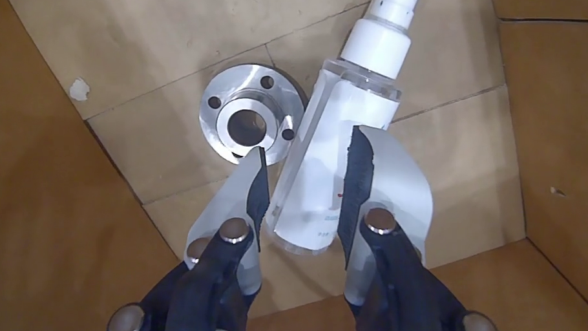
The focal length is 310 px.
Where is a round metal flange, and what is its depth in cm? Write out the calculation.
Pixel: (249, 119)
Edge pixels: (231, 162), (266, 67)
Size in the image = sqrt((266 - 231)^2 + (162 - 67)^2) = 101 px
Actual size: about 5.4 cm
Depth = focal length * actual size / size in the image = 310 * 5.4 / 101 = 16.6 cm
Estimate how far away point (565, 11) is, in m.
0.103
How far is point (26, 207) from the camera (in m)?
0.126
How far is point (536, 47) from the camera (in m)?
0.126
